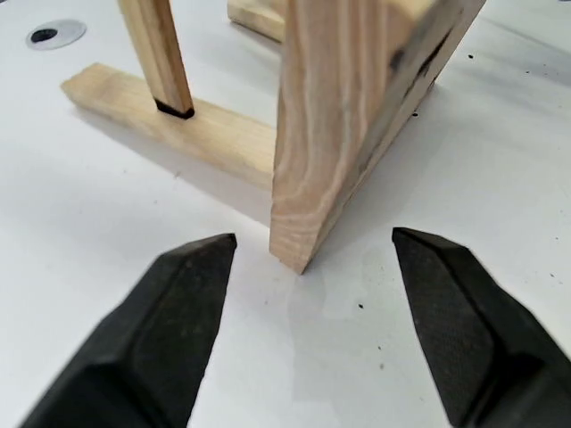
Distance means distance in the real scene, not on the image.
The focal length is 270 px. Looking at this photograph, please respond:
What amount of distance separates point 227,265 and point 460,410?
0.254 ft

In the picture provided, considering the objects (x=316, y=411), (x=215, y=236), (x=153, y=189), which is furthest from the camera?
(x=153, y=189)

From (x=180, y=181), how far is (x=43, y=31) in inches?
10.24

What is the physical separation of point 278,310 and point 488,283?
109mm

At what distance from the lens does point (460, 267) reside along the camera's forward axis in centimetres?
6.5

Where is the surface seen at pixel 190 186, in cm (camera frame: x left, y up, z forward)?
(7.8, 3.0, 19.6)

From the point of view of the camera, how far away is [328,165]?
89 millimetres

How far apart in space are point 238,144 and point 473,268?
0.523ft

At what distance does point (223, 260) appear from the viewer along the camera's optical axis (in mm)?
92

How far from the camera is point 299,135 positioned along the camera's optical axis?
0.087m

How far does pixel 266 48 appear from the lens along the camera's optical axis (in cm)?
26.6

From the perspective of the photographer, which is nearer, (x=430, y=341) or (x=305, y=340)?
(x=430, y=341)

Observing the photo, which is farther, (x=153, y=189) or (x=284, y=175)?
(x=153, y=189)

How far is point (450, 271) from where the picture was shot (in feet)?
0.212

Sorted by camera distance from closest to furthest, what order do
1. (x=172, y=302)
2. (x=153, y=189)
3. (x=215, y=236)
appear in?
(x=172, y=302) → (x=215, y=236) → (x=153, y=189)

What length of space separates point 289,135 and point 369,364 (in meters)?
0.119

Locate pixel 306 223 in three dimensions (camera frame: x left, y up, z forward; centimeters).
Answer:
(-0.4, 0.2, 12.0)

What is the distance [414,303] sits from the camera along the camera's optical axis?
85 mm

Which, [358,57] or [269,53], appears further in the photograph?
[269,53]

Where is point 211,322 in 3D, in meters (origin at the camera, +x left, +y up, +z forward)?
(0.025, -0.028, 0.079)

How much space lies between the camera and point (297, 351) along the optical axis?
14.1 cm

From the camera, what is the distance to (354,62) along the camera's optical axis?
0.062 metres

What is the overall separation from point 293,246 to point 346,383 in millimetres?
73
